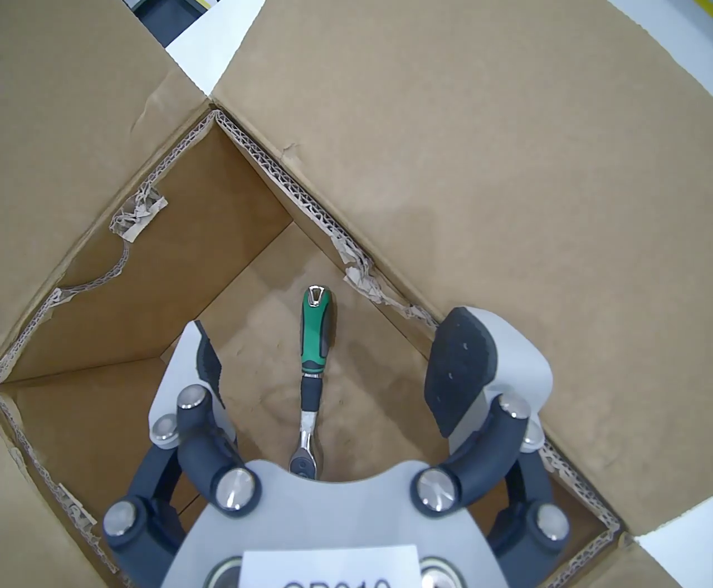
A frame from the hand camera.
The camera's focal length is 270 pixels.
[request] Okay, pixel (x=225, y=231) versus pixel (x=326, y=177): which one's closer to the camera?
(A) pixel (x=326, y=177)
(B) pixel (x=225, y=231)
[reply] A
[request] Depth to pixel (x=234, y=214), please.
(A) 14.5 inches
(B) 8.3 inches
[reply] B
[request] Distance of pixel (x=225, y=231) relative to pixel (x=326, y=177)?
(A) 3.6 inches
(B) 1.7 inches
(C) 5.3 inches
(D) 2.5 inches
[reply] C
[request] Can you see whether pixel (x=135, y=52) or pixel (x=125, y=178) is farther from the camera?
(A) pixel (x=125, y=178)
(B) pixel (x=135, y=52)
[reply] A
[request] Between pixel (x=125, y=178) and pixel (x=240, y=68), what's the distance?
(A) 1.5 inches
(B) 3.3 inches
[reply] B
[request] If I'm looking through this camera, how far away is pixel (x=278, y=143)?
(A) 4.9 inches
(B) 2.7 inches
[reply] A
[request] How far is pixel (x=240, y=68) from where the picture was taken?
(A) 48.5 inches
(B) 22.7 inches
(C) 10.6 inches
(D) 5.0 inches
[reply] D
